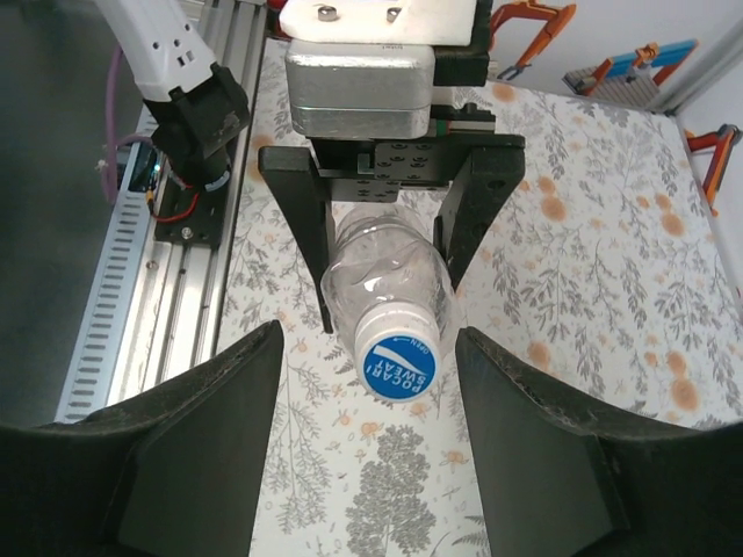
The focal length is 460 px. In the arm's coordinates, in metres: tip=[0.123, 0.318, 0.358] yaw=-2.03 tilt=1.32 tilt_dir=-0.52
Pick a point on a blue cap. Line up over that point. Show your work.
Blue cap: pixel (397, 356)
Spot straight below the gripper: (367, 337)
Gap right in the picture ≈ 0.011 m
Gap up in the picture ≈ -0.006 m
Picture right, in the arm's axes = (cos(yaw), sin(yaw)) = (cos(-2.03), sin(-2.03)) = (-0.443, -0.896)
Picture up, in the arm's axes = (-sin(yaw), cos(yaw)) = (0.896, -0.443)
Move = gap right · picture right + gap up · picture up = 0.011 · (-0.443, -0.896) + (-0.006) · (0.896, -0.443) = (-0.010, -0.007) m
New position = tip + move = (0.123, 0.318) + (-0.010, -0.007) = (0.113, 0.311) m
Length of the move = √((-0.010)² + (-0.007)²) = 0.012 m
Lined up before the move (within 0.02 m)? 0.012 < 0.02, so yes
